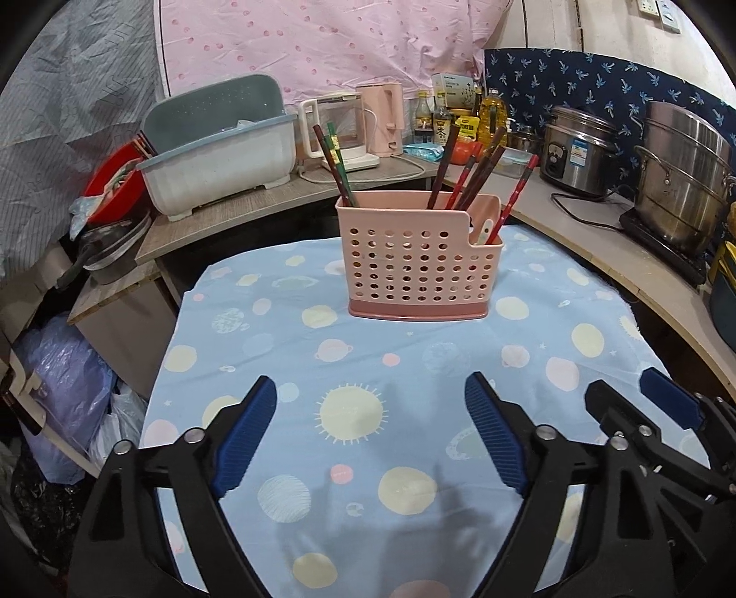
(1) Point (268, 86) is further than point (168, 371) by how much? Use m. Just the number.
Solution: 0.281
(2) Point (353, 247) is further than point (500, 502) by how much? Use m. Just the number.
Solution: 0.135
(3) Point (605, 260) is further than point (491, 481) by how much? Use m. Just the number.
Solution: 0.195
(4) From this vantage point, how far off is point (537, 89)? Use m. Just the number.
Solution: 0.759
